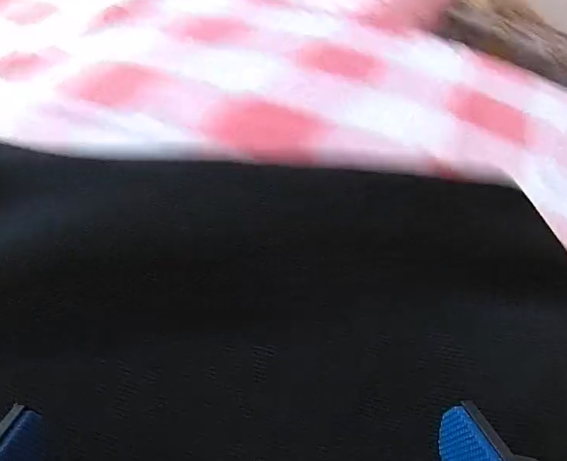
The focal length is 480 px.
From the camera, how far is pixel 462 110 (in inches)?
12.06

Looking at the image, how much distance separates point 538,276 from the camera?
0.165 m

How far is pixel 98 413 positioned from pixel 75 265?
5.5 cm

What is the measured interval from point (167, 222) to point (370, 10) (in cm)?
81.3

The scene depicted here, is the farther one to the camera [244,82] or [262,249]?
[244,82]

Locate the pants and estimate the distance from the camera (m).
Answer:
[203,321], 0.152 m

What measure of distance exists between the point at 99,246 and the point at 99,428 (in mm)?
66

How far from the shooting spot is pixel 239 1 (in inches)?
16.95

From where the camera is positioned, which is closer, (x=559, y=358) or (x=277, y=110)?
(x=559, y=358)

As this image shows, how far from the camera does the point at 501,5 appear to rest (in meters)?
1.349

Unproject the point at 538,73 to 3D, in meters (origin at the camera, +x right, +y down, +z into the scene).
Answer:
(0.706, -0.444, 1.144)

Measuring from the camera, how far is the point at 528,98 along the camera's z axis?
13.20 inches

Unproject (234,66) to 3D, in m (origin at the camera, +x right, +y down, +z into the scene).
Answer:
(-0.033, -0.115, 0.322)

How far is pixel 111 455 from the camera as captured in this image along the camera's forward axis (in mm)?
117

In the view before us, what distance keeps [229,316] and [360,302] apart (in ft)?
0.144

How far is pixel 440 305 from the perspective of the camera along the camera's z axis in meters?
0.159

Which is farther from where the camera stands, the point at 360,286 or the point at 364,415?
the point at 360,286

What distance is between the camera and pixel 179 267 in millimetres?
163
